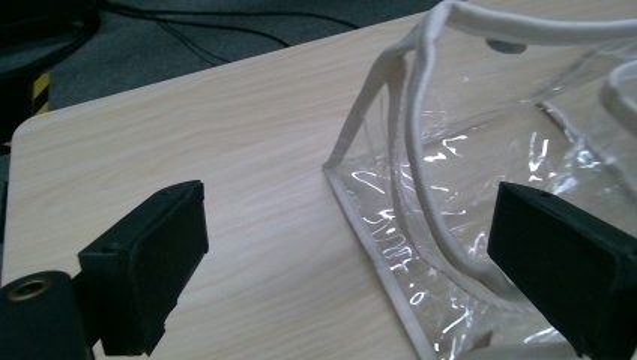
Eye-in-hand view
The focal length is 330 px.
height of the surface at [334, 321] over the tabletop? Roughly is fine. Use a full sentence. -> Measured up from the tabletop, the surface at [334, 321] is at 0 millimeters.
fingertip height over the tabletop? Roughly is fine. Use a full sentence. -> To bring its tips level with the tabletop, the hand must descend 165 millimeters.
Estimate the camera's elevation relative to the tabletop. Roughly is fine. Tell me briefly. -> The lens's height over the tabletop is 269 millimeters.
